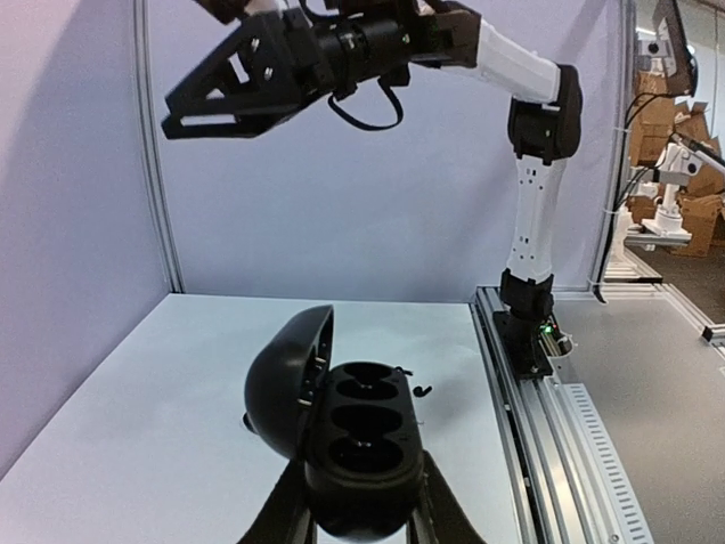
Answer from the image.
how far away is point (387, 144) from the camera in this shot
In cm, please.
Estimated at 74.2 cm.
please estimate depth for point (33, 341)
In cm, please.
Close to 46.3 cm.
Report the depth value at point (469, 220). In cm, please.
79.1 cm.
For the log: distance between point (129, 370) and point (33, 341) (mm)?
About 188 mm.
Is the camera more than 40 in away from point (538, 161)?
no
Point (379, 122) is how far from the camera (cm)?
72.5 cm or so.
